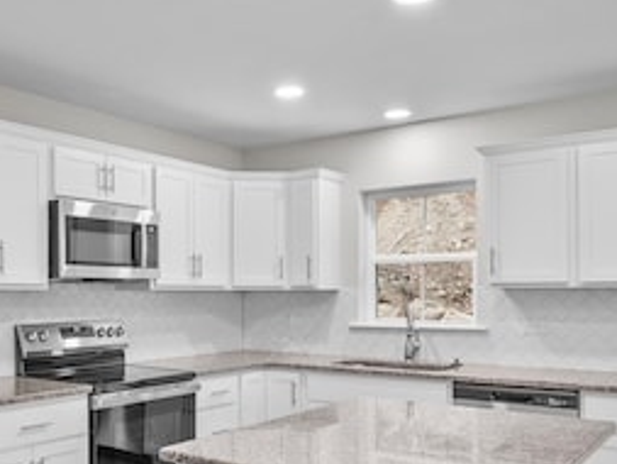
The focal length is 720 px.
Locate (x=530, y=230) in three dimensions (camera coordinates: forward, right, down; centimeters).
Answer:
(429, 119, 2)

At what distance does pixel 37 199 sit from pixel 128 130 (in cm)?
125

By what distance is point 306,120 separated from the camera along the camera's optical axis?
15.9ft

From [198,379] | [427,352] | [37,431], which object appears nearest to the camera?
[37,431]

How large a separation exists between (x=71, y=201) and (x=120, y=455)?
4.34 ft

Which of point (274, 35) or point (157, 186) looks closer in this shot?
point (274, 35)

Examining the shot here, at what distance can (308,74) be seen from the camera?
389 cm

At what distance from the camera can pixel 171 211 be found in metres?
4.46

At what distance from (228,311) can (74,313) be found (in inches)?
63.0

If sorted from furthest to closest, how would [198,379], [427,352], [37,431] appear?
[427,352] > [198,379] > [37,431]

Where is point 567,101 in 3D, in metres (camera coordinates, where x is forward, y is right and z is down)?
(4.54, 1.42, -0.70)

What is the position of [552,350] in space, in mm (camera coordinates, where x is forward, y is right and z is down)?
(4454, 1393, 719)

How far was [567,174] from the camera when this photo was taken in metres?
4.21

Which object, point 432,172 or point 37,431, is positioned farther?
point 432,172

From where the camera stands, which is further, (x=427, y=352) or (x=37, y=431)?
(x=427, y=352)

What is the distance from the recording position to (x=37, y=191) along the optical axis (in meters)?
3.53

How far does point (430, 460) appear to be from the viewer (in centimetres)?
186

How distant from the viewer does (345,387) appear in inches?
174

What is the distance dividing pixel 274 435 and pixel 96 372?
2.04 meters

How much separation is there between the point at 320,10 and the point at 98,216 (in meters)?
1.56

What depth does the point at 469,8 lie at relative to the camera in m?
3.15

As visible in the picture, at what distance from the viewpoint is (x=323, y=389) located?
4.50 m

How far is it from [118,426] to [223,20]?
194cm
